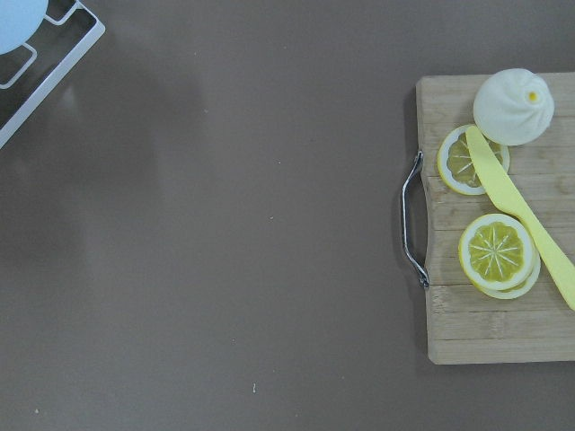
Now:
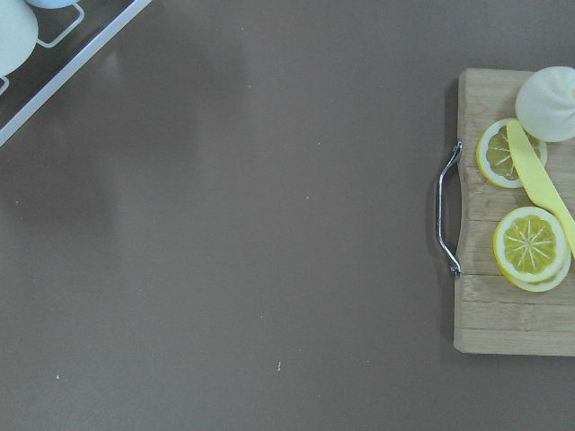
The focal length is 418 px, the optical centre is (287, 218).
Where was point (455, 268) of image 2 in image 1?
[423, 280]
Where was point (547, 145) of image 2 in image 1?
[509, 148]
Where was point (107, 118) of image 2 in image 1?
[68, 154]
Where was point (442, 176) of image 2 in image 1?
[405, 187]
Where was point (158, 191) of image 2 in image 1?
[123, 222]
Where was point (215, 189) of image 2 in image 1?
[179, 216]
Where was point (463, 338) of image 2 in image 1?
[435, 350]
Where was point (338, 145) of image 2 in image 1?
[298, 163]
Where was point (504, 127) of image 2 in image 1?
[463, 133]
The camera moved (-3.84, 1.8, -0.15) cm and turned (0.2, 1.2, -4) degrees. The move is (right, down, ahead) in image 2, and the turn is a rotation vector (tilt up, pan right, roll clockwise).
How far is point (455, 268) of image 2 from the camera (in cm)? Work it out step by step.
In image 1: (423, 280)
Lens distortion: small
With the camera's turn undone = (423, 280) rotated by (-0.2, -1.2, 4) degrees = (409, 290)
Parallax in x = 409 - 455 = -46 px
Pixels from centre = 409 - 287 = 122 px
Depth = (focal length * move right - pixels from centre * move ahead) / parallax = (418 * (-3.84) - 122 * (-0.15)) / (-46) = (-1605.12 - (-18.3)) / (-46) = -1586.82 / (-46) = 34.5 cm
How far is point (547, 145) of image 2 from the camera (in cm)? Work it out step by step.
In image 1: (509, 148)
Lens distortion: small
With the camera's turn undone = (509, 148) rotated by (-0.2, -1.2, 4) degrees = (502, 165)
Parallax in x = 502 - 547 = -45 px
Pixels from centre = 502 - 287 = 215 px
Depth = (focal length * move right - pixels from centre * move ahead) / parallax = (418 * (-3.84) - 215 * (-0.15)) / (-45) = (-1605.12 - (-32.25)) / (-45) = -1572.87 / (-45) = 35.0 cm
